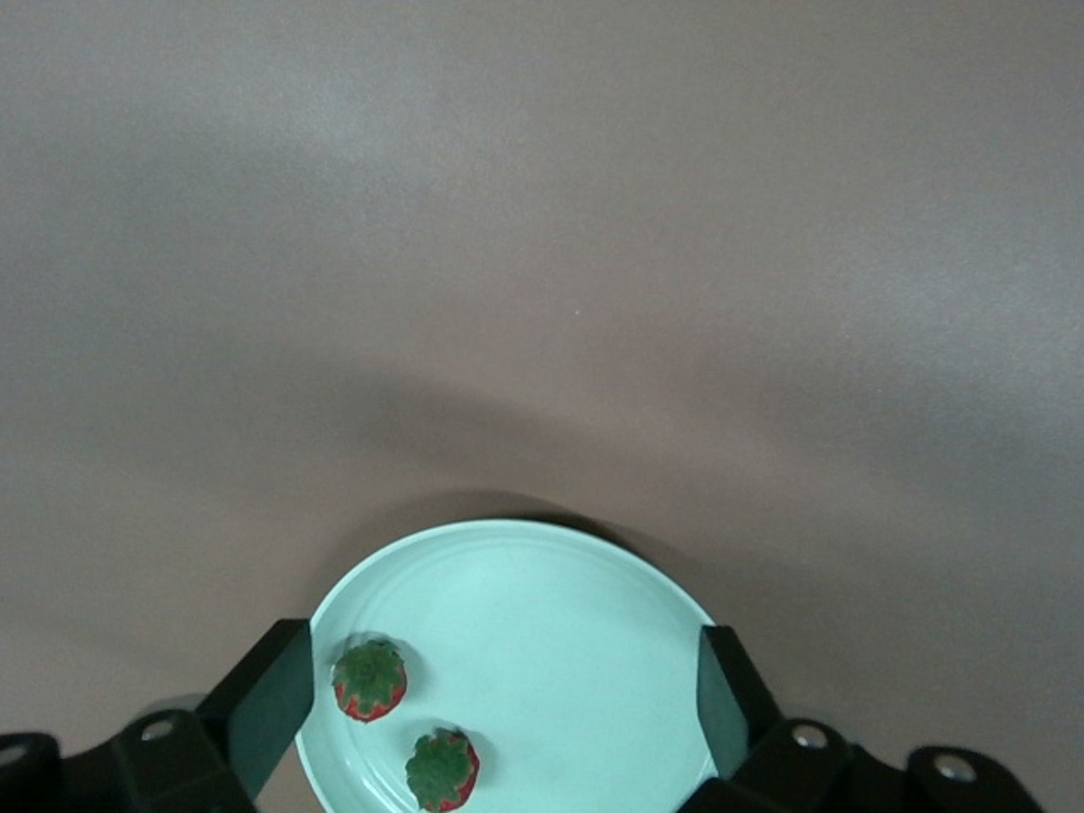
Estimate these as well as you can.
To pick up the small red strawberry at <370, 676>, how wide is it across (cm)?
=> Close to 2.9 centimeters.
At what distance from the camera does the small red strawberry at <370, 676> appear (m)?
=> Looks like 0.279 meters.
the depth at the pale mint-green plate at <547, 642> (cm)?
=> I'd estimate 28.6 centimeters.
